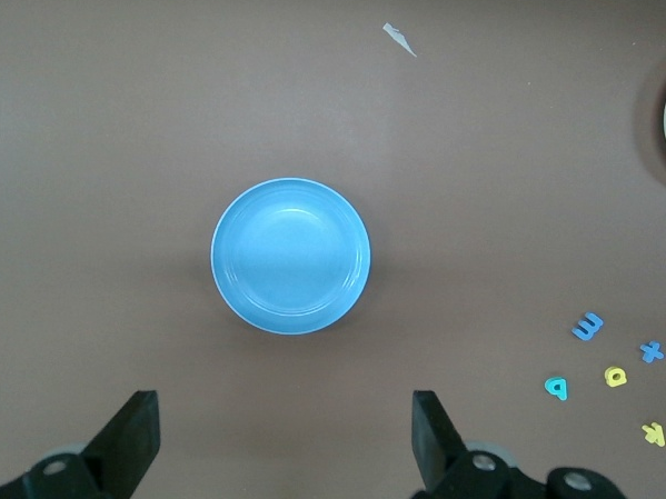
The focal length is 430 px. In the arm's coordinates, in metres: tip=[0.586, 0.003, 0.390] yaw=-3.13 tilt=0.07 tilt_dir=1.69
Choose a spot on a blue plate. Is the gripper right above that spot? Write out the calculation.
Blue plate: at (290, 257)
Where the gripper would land: (303, 239)
Error right in the picture ~ -0.016 m
Error up in the picture ~ -0.022 m
Picture right, in the arm's axes = (cos(yaw), sin(yaw)) = (cos(-3.13), sin(-3.13)) = (-1.000, -0.012)
Picture up, in the arm's axes = (-sin(yaw), cos(yaw)) = (0.012, -1.000)
Move = error right * picture right + error up * picture up = -0.016 * (-1.000, -0.012) + (-0.022) * (0.012, -1.000) = (0.016, 0.022) m
Goal = tip + move = (0.586, 0.003) + (0.016, 0.022) = (0.602, 0.025) m
Distance to move = sqrt(0.016**2 + 0.022**2) = 0.027 m
Lined up (within 0.02 m)? 0.027 >= 0.02, so no
